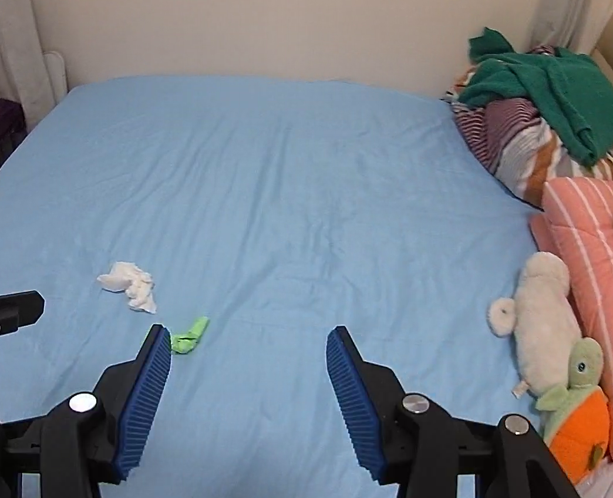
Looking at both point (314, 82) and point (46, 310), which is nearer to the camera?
point (46, 310)

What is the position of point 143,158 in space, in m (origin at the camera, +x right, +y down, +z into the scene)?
(-0.386, -0.220, 0.783)

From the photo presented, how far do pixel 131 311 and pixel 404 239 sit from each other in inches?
20.76

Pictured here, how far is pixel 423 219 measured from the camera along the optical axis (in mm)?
750

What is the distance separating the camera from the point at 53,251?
1.923 ft

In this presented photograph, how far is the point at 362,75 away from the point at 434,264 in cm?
77.0

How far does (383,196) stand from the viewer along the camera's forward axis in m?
0.78

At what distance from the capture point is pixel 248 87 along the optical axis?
1056 mm

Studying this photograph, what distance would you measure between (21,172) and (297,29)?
0.94 metres

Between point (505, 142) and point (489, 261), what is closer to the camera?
point (489, 261)

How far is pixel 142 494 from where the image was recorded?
1.204 feet

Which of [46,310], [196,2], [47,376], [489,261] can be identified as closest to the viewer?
[47,376]

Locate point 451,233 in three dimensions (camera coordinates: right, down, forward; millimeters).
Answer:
(315, -32, 735)

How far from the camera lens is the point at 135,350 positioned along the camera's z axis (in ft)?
1.63

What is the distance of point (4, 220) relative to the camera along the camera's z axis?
2.030ft

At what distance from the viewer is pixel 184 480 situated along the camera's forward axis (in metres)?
0.39

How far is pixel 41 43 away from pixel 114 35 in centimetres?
32.5

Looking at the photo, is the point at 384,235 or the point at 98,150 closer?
the point at 384,235

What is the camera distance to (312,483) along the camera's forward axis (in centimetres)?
41.8

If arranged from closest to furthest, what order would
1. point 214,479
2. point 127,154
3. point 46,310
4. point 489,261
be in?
1. point 214,479
2. point 46,310
3. point 489,261
4. point 127,154

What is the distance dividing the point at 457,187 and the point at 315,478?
72.1cm

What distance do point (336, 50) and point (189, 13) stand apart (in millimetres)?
496

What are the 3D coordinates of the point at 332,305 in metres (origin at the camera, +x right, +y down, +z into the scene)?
(0.044, 0.092, 0.595)
